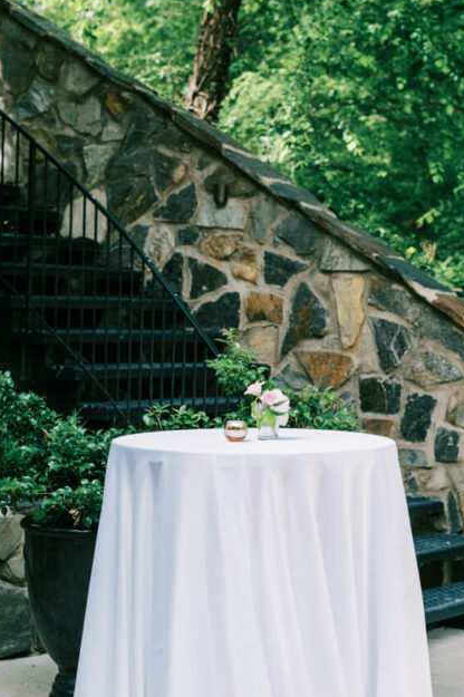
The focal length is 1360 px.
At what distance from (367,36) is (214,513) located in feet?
30.0

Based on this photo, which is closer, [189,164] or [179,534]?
[179,534]

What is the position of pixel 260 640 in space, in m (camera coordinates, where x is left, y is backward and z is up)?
(-0.07, -3.53, -0.76)

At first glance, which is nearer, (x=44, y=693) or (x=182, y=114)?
(x=44, y=693)

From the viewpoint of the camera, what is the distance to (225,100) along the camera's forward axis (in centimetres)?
1282

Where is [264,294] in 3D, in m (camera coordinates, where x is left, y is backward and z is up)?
(-0.20, -8.09, 0.32)

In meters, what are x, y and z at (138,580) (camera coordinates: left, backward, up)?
(0.25, -3.70, -0.63)

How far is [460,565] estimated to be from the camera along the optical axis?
736 cm

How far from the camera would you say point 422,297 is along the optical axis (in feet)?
24.4

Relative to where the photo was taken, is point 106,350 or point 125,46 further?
point 125,46

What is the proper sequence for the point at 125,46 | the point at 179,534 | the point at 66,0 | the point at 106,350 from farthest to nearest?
the point at 125,46 > the point at 66,0 > the point at 106,350 > the point at 179,534

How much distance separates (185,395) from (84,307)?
787 millimetres

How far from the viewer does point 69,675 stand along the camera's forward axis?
16.8 ft

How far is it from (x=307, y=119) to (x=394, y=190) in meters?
3.63

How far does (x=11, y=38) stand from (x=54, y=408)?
266 centimetres

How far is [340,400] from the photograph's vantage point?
699 centimetres

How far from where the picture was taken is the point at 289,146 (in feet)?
37.3

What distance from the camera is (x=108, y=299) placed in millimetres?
7654

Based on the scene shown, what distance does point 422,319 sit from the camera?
7.52m

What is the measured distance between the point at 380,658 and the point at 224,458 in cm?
69

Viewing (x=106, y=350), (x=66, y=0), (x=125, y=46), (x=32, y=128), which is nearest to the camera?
(x=106, y=350)

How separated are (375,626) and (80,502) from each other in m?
1.68

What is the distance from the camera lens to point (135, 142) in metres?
8.49
